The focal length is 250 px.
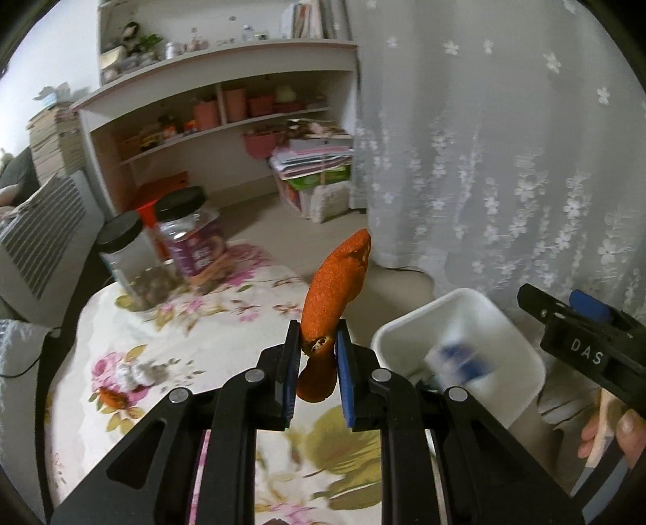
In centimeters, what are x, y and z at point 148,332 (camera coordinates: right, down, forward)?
(-28.1, 10.8, 33.2)

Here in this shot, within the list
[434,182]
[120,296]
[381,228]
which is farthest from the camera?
[381,228]

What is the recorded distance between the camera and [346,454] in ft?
0.680

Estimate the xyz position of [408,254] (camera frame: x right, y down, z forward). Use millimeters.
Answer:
(269, -39, 710)

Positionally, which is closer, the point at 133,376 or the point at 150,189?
the point at 133,376

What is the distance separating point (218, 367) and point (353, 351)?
27.1cm

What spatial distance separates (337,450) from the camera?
212 millimetres

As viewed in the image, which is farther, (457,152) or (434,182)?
(434,182)

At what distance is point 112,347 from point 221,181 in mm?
1024

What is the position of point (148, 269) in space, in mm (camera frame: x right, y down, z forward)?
(-292, 5, 357)

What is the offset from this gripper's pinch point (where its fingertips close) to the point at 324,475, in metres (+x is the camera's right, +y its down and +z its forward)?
(0.007, 0.181, 0.059)

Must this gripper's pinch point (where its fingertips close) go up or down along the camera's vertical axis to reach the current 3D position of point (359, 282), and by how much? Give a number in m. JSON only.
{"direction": "up", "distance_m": 0.027}

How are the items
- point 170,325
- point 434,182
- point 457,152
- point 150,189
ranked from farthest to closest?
point 150,189 → point 434,182 → point 457,152 → point 170,325

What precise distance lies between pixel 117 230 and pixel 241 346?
0.882 ft

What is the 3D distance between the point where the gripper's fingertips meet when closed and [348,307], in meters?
0.572

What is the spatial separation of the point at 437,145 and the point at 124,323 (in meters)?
0.754

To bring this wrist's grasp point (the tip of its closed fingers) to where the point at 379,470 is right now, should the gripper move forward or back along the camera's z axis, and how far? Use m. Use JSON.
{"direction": "forward", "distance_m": 0.057}

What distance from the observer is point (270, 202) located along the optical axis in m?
1.220

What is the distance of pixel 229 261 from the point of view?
0.436 metres

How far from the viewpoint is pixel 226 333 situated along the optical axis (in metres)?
0.336

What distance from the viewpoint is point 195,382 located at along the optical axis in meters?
0.277

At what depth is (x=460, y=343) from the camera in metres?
0.418

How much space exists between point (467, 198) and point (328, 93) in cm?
83.8

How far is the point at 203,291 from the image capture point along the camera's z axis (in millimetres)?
395

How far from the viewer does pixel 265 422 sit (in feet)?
0.209

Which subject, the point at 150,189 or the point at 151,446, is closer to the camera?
the point at 151,446
